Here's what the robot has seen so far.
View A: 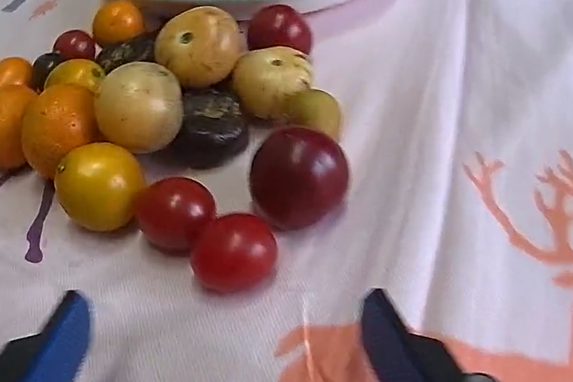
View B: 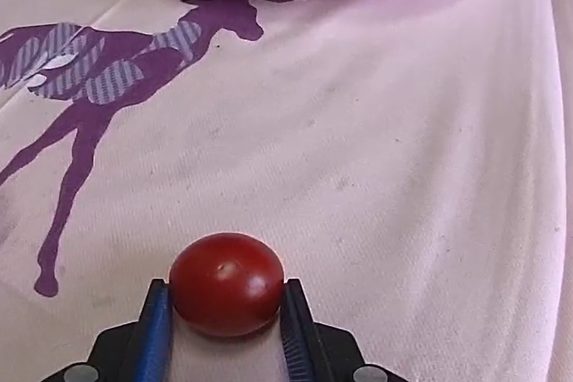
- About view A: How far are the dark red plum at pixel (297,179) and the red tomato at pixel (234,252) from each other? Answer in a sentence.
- Between the dark red plum at pixel (297,179) and the red tomato at pixel (234,252), the distance is 3.6 cm.
